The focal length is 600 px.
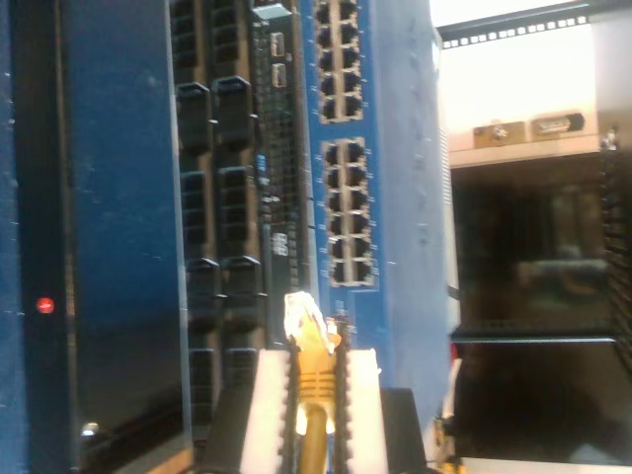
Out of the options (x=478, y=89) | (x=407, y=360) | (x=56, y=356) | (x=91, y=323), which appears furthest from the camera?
(x=478, y=89)

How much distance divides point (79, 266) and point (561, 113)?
2.454 feet

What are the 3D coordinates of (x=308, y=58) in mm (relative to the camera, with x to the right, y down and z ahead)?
(-9, -106, 363)

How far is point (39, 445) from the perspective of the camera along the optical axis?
1.423 ft

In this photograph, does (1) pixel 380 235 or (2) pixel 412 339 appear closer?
(1) pixel 380 235

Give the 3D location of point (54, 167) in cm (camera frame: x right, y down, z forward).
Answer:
(-19.1, -4.8, 43.1)

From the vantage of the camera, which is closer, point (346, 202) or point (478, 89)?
point (346, 202)

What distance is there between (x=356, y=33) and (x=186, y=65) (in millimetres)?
109

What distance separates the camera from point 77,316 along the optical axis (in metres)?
0.449

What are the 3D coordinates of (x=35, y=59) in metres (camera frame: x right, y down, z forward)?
(-0.206, -0.126, 0.433)

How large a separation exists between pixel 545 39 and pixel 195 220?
0.747 metres

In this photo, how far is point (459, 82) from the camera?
3.231 feet

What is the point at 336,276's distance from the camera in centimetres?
36.0

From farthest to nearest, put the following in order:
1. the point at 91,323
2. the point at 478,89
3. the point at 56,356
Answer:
the point at 478,89
the point at 91,323
the point at 56,356

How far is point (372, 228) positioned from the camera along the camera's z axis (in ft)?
1.158

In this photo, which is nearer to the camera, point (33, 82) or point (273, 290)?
point (273, 290)

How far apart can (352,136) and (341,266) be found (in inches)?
3.04

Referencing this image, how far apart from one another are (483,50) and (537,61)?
0.085m

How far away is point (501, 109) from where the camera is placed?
96.2cm

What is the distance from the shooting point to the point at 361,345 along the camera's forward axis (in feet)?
1.161

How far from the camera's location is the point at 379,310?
352 mm

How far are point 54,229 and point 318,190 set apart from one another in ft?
0.661

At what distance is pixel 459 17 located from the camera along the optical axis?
95.6cm
